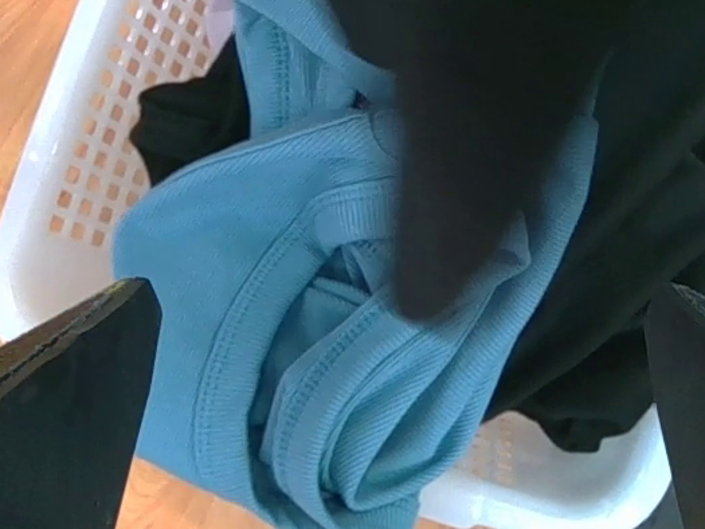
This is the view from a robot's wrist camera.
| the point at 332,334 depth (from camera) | 290mm |
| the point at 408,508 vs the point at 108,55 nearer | The point at 408,508 |
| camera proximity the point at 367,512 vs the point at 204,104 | The point at 367,512 |
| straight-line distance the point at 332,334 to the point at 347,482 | 47mm |
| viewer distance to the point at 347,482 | 283mm |
